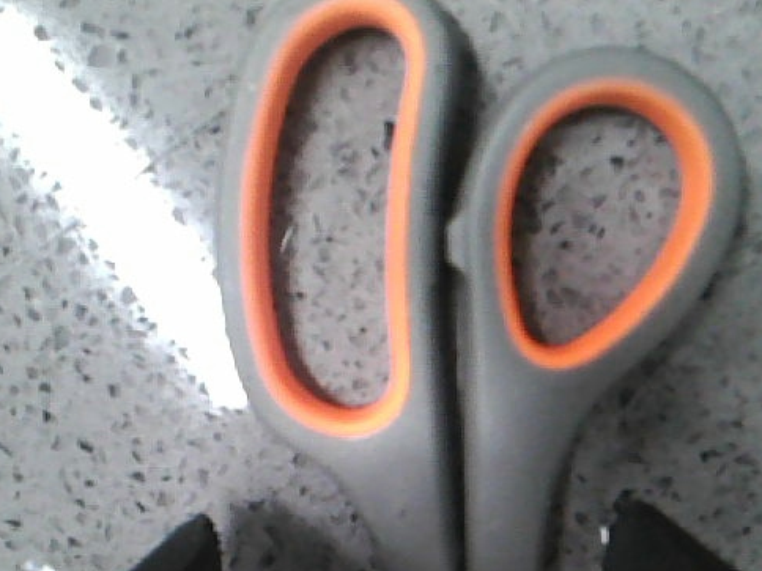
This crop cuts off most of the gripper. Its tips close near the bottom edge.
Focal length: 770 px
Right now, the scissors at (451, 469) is 1.6 centimetres from the gripper tips.
